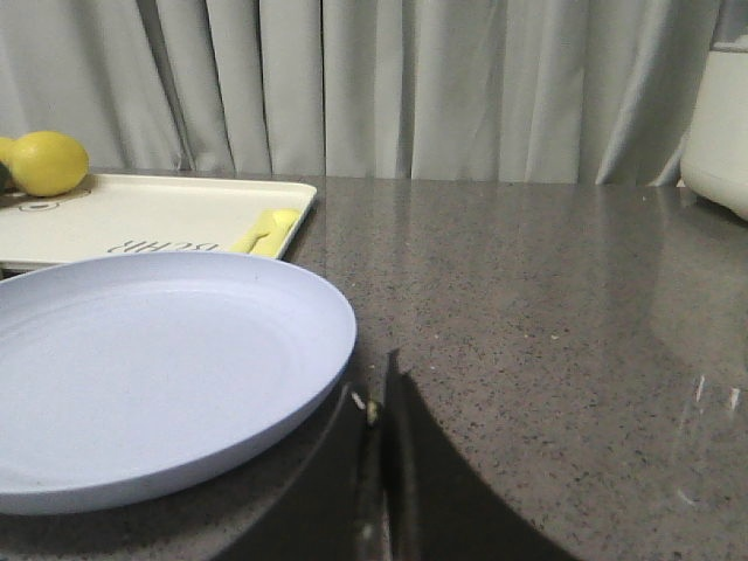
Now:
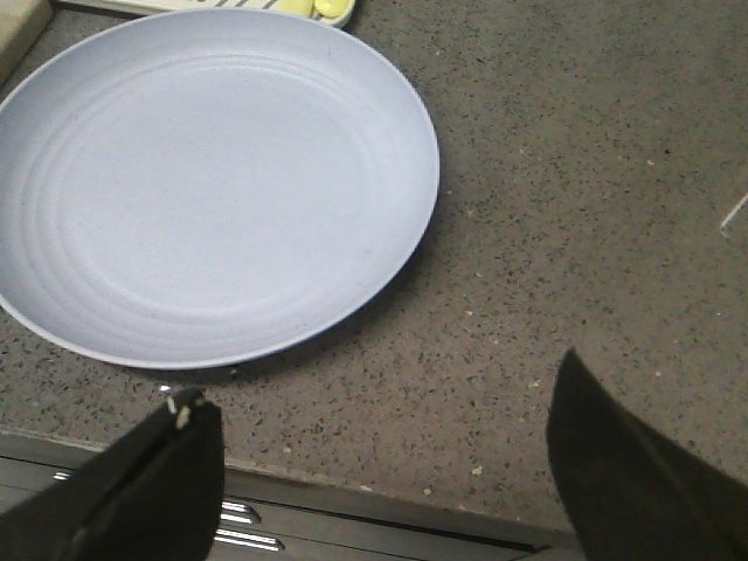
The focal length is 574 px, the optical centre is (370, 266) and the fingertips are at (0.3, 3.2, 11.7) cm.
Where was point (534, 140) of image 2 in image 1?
[446, 330]
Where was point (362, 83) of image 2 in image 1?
[287, 293]
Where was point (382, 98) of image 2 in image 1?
[304, 300]
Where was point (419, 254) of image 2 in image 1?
[333, 401]
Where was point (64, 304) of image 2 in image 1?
out of view
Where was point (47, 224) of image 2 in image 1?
out of view
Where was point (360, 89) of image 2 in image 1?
[285, 298]
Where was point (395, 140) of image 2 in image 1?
[317, 329]
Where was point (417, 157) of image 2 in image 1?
[337, 336]
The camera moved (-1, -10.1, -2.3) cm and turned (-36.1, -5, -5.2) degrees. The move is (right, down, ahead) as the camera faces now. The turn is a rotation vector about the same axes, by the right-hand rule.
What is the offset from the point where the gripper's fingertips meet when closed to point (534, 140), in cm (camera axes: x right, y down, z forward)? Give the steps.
Same point in image 1: (446, 330)
Lens distortion: small
With the camera's turn undone = (446, 330) rotated by (36.1, 5, 5.2) degrees = (526, -53)
Shift in y = -53 - 140 = -193 px
Pixels from centre = -53 - 266 = -319 px
Depth = (focal length · move down - pixels from centre · move ahead) / shift = (574 · (-10.1) - (-319) · (-2.3)) / (-193) = (-5797.4 - 733.7) / (-193) = -6531.1 / (-193) = 33.8 cm
Right of the camera = (x - centre x) · depth / focal length = (534 - 370) · 33.8 / 574 = 9.7 cm
Down from the camera = (y - centre y) · depth / focal length = (140 - 266) · 33.8 / 574 = -7.4 cm
Offset = (right, down, depth) - fingertips = (9.7, -7.4, 33.8) - (0.3, 3.2, 11.7) = (9.4, -10.6, 22.1) cm
Between the fingers? no
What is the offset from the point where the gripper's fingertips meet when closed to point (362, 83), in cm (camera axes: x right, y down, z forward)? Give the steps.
Same point in image 1: (287, 293)
Lens distortion: small
With the camera's turn undone = (287, 293) rotated by (36.1, 5, 5.2) degrees = (345, -118)
Shift in y = -118 - 83 = -201 px
Pixels from centre = -118 - 266 = -384 px
Depth = (focal length · move down - pixels from centre · move ahead) / shift = (574 · (-10.1) - (-384) · (-2.3)) / (-201) = (-5797.4 - 883.2) / (-201) = -6680.6 / (-201) = 33.2 cm
Right of the camera = (x - centre x) · depth / focal length = (362 - 370) · 33.2 / 574 = -0.5 cm
Down from the camera = (y - centre y) · depth / focal length = (83 - 266) · 33.2 / 574 = -10.6 cm
Offset = (right, down, depth) - fingertips = (-0.5, -10.6, 33.2) - (0.3, 3.2, 11.7) = (-0.8, -13.8, 21.5) cm
Between the fingers? no
